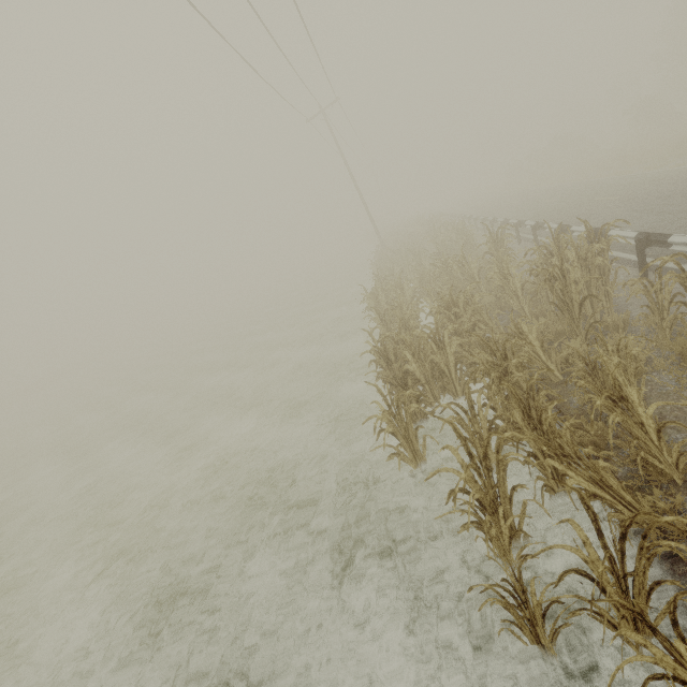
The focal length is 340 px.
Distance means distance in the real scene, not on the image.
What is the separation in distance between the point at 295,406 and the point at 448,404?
21.5ft

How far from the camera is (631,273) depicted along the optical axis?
8.08 meters

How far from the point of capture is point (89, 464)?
1373 cm

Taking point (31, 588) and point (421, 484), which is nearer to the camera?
point (421, 484)

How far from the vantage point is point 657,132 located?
29047 mm

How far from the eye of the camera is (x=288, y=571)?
512 cm

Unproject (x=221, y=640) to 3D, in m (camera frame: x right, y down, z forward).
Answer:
(-1.63, 3.96, 4.58)

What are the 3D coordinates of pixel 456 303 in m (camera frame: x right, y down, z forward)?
(2.44, -0.87, 7.41)

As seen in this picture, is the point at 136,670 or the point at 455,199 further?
the point at 455,199

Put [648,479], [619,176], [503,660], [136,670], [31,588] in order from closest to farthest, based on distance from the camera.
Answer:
1. [503,660]
2. [648,479]
3. [136,670]
4. [31,588]
5. [619,176]

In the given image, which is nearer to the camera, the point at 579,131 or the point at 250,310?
the point at 250,310

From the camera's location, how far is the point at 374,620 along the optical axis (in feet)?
13.1

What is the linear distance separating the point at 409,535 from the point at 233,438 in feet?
22.6

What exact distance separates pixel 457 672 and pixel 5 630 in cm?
866

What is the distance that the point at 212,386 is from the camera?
16.7m

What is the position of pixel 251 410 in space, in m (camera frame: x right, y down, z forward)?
(-3.12, 2.28, 11.69)

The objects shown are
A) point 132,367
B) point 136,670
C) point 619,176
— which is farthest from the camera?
point 132,367

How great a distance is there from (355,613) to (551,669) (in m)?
2.07

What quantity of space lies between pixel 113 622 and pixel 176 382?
1681 centimetres

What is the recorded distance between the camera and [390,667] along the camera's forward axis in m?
3.53
